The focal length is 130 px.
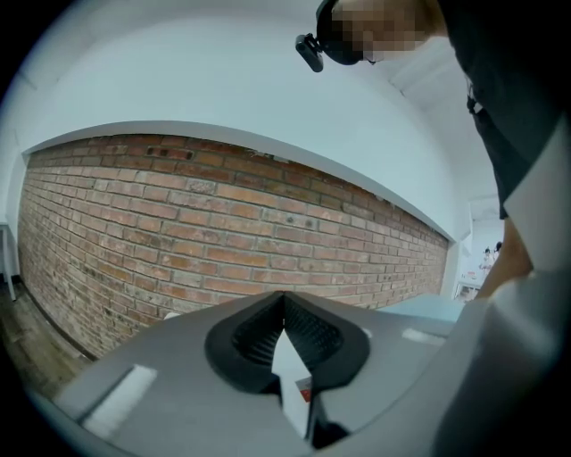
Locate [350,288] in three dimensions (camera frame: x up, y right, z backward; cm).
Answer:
(-31.5, 34.1, -62.0)

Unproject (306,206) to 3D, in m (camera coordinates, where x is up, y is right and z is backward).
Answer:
(0.090, 0.093, -0.555)

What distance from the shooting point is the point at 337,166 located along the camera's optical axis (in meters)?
0.47

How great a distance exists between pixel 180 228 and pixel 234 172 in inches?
11.36

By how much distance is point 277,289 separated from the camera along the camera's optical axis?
513 mm

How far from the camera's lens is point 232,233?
0.47 metres

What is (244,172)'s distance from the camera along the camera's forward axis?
0.48 metres

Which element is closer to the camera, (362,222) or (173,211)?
(173,211)

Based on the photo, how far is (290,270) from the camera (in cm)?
53.2

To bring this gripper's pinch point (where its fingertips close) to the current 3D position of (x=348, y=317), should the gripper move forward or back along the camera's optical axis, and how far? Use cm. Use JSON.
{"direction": "back", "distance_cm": 5.1}

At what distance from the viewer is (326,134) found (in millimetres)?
427

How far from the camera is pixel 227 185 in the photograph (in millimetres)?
468

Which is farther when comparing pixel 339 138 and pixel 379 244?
pixel 379 244

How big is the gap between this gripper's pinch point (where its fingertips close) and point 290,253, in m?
0.42

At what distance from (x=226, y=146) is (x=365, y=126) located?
2.112 feet

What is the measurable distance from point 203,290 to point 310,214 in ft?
1.71

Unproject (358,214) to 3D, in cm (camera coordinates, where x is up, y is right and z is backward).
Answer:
(6.9, 38.0, -63.8)

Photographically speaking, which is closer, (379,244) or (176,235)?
(176,235)

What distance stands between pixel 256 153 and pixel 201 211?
313 millimetres

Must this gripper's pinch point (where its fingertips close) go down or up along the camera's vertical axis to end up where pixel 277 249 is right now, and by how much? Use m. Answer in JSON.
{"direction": "down", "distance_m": 0.030}

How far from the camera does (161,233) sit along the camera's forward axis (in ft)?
1.29

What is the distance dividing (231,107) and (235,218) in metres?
0.38

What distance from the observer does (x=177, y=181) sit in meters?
0.41

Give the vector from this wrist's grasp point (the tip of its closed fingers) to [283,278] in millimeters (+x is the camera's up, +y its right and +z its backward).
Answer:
(-148, -12, -412)

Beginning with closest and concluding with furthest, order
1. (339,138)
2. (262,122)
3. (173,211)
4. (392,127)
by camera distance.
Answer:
(262,122) < (173,211) < (339,138) < (392,127)

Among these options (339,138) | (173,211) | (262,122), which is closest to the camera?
(262,122)

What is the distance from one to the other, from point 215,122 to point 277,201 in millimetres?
347
